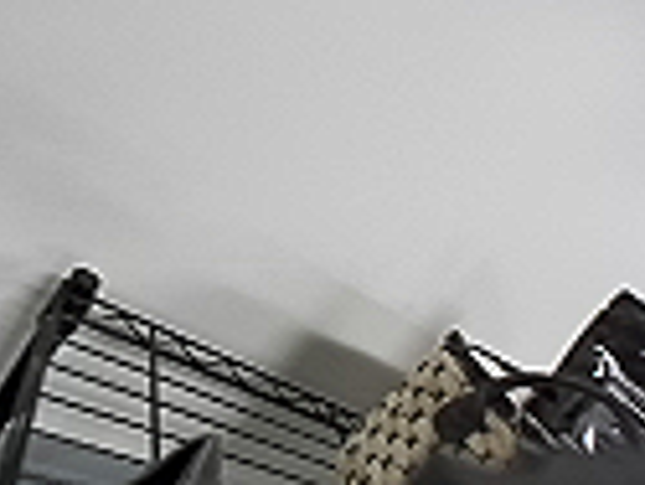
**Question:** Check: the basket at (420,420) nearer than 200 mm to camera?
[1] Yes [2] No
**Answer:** [2] No

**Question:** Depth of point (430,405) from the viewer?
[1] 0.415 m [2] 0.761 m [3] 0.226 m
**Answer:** [1] 0.415 m

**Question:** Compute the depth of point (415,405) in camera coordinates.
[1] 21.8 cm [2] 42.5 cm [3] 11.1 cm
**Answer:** [2] 42.5 cm

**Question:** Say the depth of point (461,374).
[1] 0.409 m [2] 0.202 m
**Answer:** [1] 0.409 m

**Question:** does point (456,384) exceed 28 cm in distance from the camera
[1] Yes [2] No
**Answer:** [1] Yes

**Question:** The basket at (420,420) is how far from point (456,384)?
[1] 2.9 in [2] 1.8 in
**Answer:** [2] 1.8 in

